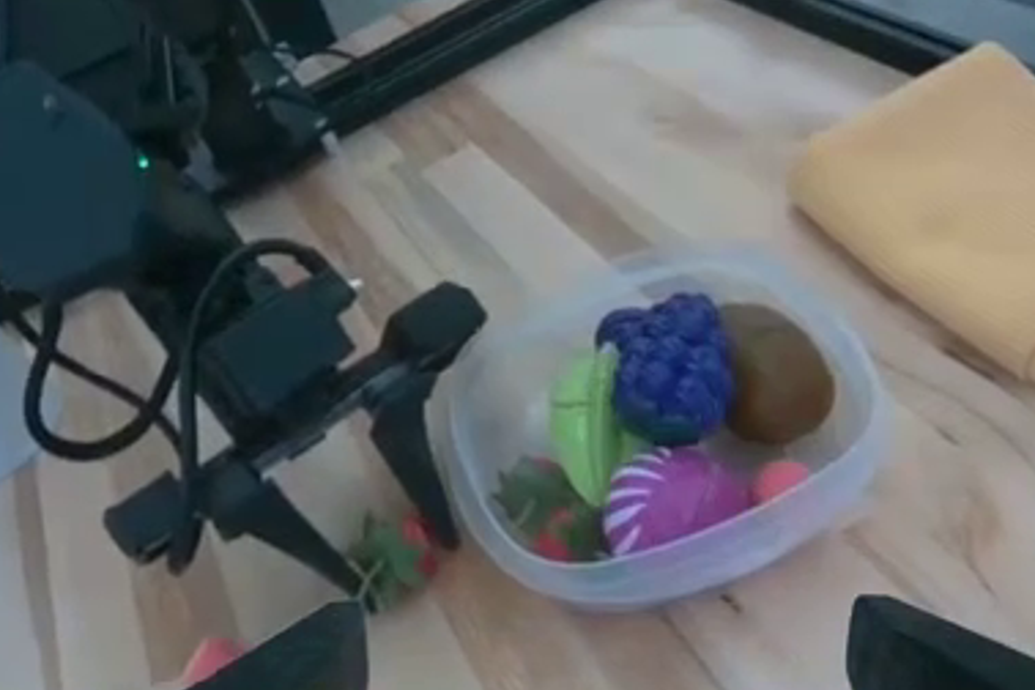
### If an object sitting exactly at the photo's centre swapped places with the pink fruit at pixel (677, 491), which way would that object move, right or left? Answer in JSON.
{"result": "right"}

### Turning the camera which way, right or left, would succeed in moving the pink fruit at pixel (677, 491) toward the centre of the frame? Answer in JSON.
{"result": "right"}

